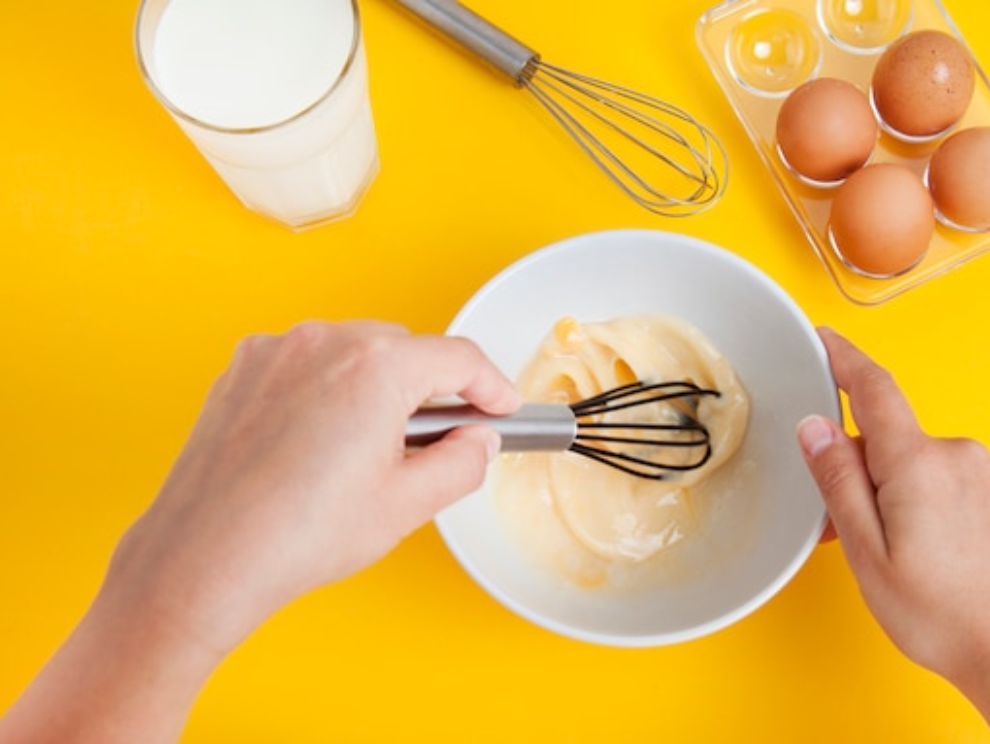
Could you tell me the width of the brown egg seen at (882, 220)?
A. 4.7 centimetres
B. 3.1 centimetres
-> A. 4.7 centimetres
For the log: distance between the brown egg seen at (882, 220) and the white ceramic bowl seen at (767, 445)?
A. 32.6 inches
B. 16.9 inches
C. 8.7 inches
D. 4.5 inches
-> D. 4.5 inches
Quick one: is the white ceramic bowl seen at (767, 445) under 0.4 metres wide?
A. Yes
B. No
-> A. Yes
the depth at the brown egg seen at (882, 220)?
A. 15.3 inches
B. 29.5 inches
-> B. 29.5 inches
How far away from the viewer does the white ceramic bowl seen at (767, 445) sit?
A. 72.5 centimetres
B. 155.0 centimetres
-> A. 72.5 centimetres
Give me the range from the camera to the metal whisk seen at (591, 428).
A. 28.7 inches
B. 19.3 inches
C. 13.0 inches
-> A. 28.7 inches
